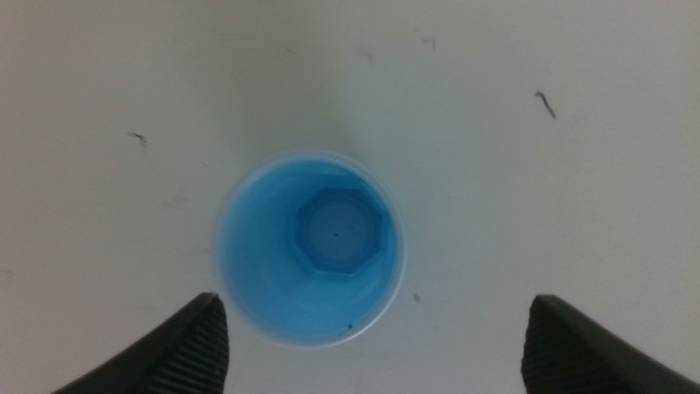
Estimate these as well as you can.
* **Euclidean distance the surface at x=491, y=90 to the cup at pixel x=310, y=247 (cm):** 13
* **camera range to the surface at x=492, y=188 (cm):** 26
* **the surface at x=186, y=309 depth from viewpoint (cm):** 11
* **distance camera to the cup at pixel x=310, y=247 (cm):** 26
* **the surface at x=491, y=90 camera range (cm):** 26
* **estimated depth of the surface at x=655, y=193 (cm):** 25
